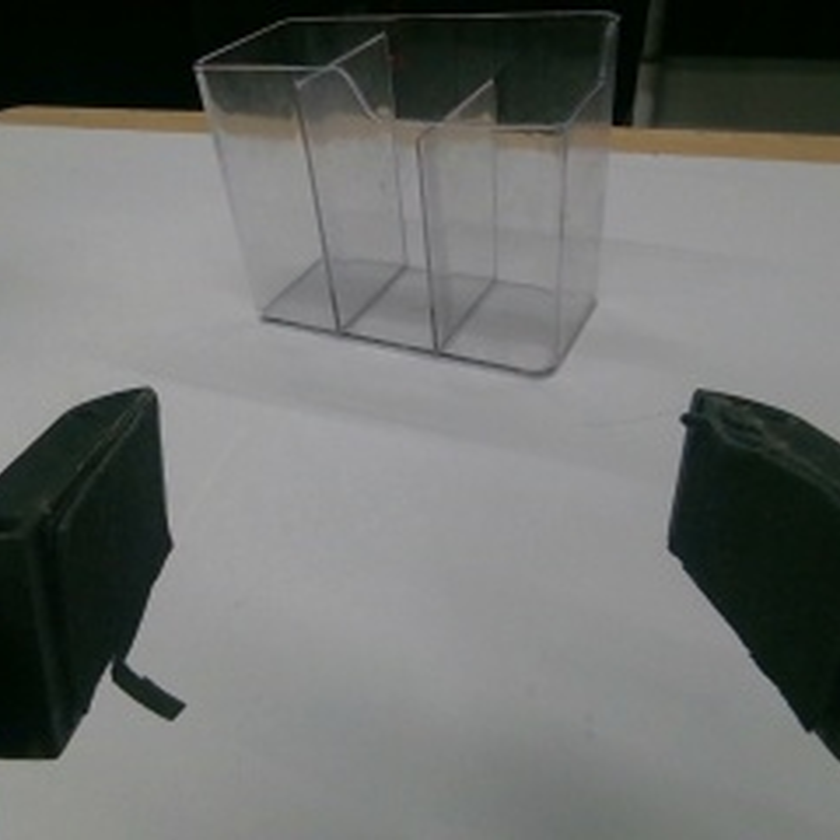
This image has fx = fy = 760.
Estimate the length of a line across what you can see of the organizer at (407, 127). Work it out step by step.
Actual span ≈ 13.1 cm
Edges: (229, 194), (603, 194)
Span in pixels = 603 − 229 = 374 px
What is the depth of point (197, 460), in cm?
25.1
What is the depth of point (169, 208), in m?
0.424
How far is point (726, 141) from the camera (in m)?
0.451
